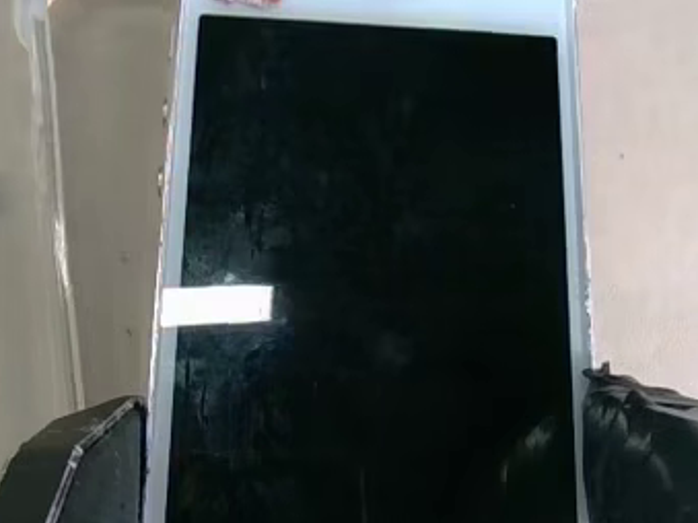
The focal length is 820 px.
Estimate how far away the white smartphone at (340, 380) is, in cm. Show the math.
Actual size ≈ 5.4 cm
Opposite edges: (151, 380), (585, 380)
Size in pixels = 585 − 151 = 434 px
Depth = focal length × actual size ÷ size in pixels = 820 × 5.4 ÷ 434 = 10.2 cm
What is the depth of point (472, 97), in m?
0.111
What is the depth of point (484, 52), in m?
0.113
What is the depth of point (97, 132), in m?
0.125
